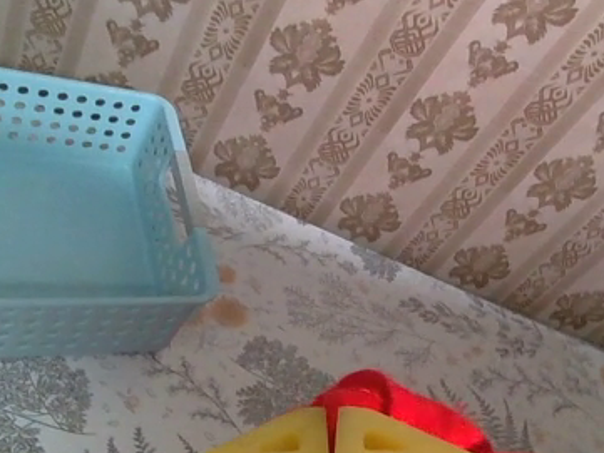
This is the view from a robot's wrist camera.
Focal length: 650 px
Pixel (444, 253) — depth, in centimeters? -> Close to 70.9 cm.
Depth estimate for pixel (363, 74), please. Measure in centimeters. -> The camera is 57.0 cm from pixel (363, 74).
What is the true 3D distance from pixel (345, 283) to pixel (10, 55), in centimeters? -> 37.6 cm or so.
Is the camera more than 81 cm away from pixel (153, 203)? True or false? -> false
